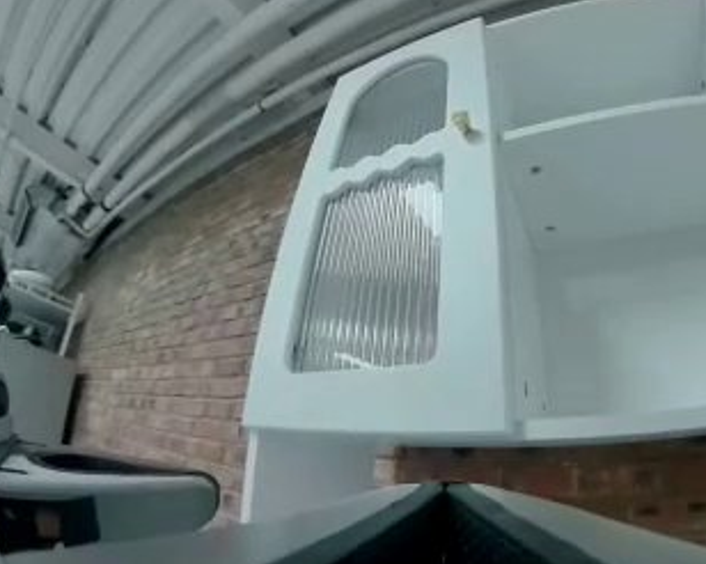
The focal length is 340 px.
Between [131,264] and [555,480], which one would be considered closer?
[555,480]

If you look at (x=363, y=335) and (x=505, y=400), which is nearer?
(x=505, y=400)

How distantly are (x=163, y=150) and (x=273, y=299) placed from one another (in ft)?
5.719

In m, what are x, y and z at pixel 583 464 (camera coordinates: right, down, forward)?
(0.329, 0.274, 0.394)

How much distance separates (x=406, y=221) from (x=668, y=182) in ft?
1.163

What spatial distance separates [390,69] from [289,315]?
471mm

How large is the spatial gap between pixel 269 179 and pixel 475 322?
1281 millimetres

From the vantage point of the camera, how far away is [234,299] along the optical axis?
1.134 meters

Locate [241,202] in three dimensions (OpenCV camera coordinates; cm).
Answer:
(-45.7, -32.0, 143.9)

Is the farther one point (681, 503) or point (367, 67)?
point (367, 67)

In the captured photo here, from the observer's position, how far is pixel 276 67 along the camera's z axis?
4.215 feet

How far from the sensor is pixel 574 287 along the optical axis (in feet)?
1.503

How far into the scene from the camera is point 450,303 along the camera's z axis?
11.37 inches

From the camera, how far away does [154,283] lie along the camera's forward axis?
1661 mm

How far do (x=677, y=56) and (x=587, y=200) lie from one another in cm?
39.4

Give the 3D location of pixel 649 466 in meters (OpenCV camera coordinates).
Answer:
(0.409, 0.267, 0.333)

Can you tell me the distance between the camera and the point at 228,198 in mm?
1555

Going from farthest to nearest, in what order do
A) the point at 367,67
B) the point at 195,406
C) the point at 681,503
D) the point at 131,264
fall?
1. the point at 131,264
2. the point at 195,406
3. the point at 367,67
4. the point at 681,503

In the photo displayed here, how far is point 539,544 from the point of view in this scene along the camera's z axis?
0.186 feet

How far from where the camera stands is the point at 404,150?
42.9cm

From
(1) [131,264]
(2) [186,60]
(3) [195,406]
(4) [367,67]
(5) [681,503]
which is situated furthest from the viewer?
(1) [131,264]

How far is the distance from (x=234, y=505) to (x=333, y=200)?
2.521 feet

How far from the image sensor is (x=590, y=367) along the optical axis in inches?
15.63
